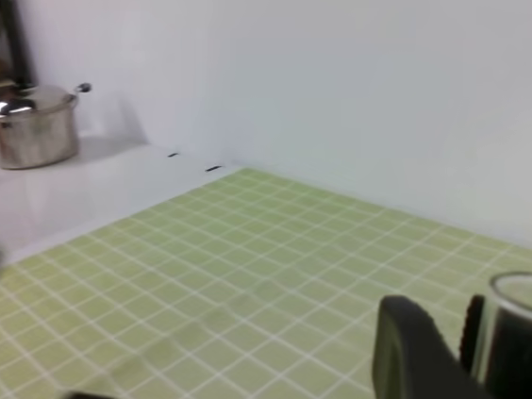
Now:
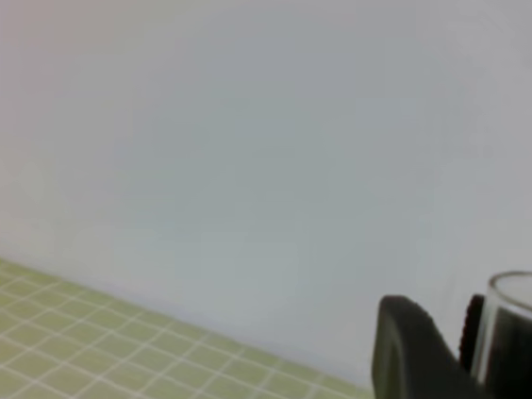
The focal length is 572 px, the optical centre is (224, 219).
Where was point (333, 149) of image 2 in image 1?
out of view
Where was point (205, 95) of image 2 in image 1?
out of view
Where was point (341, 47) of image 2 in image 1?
out of view
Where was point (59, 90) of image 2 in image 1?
[391, 30]
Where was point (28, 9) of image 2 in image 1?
out of view
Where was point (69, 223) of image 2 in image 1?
[395, 155]
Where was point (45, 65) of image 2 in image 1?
[378, 9]
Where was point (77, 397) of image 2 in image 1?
[442, 306]
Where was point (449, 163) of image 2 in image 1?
out of view
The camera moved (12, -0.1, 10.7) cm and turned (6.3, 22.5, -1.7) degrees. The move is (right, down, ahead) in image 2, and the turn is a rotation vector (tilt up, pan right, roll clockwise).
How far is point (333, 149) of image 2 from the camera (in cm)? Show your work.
Same point in image 1: out of view, so can't triangulate
Estimated depth ≈ 57.6 cm
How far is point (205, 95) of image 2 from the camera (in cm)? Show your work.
Same point in image 1: out of view, so can't triangulate
Estimated depth ≈ 63.1 cm
